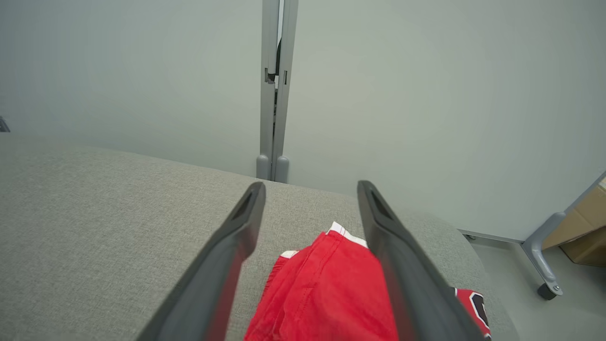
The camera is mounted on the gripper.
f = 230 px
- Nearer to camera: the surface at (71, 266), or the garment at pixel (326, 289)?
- the garment at pixel (326, 289)
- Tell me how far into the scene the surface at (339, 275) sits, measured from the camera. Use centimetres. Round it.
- 21 centimetres
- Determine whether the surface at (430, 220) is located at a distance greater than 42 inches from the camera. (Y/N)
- N
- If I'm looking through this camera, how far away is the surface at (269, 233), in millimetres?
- 333 millimetres
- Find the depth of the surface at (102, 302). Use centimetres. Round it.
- 23 centimetres
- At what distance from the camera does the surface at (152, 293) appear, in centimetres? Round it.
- 24 centimetres
